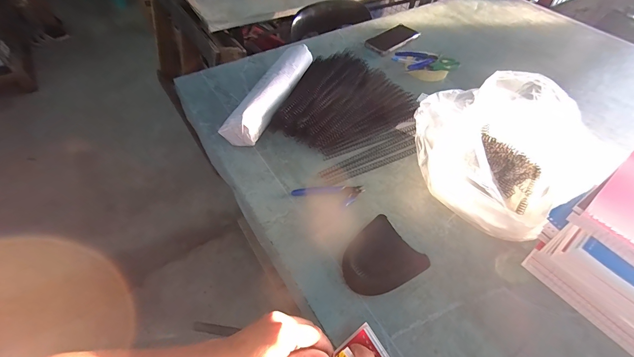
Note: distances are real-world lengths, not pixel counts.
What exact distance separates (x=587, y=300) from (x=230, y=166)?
22.50 inches

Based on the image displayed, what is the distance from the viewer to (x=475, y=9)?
1057 millimetres

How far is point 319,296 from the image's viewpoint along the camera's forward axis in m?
0.400

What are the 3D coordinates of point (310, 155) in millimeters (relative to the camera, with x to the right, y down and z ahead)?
(-12, -44, 562)

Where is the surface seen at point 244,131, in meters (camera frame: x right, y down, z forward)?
(-0.133, -0.086, 0.533)

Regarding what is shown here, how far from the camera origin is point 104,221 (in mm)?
1447

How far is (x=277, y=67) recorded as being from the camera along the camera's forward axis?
660 millimetres

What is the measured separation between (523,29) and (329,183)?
36.93 inches

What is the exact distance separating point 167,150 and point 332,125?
143.7cm

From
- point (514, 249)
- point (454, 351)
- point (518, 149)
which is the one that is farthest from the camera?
point (518, 149)

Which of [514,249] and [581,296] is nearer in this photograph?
[581,296]

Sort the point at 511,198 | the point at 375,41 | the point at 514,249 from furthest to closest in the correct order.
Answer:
1. the point at 375,41
2. the point at 511,198
3. the point at 514,249

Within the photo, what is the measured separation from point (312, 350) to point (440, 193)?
12.76 inches

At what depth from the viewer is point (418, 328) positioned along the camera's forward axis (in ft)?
1.249

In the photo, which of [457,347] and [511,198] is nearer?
[457,347]

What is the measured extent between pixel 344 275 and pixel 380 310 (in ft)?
0.213

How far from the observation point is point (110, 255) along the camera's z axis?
1.369m

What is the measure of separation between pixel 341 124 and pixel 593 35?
100.8 centimetres

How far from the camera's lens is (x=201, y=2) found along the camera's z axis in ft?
4.131

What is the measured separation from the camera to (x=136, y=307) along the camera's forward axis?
50.11 inches

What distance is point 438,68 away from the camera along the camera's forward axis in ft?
2.451

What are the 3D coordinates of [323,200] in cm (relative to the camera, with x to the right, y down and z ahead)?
(1.1, 3.7, 49.4)

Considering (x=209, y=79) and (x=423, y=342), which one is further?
(x=209, y=79)
